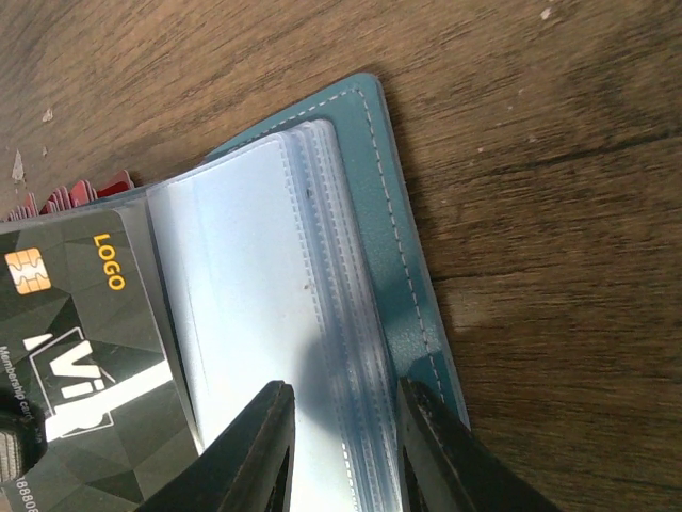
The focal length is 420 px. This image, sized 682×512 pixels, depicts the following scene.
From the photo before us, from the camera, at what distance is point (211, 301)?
11.3 cm

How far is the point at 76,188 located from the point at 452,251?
0.142 meters

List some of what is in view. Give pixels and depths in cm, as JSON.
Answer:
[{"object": "card holder", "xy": [396, 229], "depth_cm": 9.1}]

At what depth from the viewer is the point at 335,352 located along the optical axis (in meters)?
0.094

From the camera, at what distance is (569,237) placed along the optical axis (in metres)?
0.078

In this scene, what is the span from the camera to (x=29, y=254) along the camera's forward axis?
0.106 meters

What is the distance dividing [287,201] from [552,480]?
0.268ft

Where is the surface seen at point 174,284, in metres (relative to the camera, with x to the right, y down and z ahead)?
(-0.048, 0.008, 0.121)

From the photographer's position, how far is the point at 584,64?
7.4 cm

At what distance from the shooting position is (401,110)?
0.309 ft

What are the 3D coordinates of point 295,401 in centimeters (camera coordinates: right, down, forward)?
(-1.0, 3.5, 10.0)

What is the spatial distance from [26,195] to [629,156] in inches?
9.67

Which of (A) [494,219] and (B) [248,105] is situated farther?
(B) [248,105]

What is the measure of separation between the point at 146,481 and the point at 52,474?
25 mm

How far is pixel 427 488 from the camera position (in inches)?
2.80

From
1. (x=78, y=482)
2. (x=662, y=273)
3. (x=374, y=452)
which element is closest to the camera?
(x=662, y=273)

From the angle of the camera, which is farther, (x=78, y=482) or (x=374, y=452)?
(x=78, y=482)

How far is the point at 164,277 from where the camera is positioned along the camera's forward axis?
12.5 centimetres
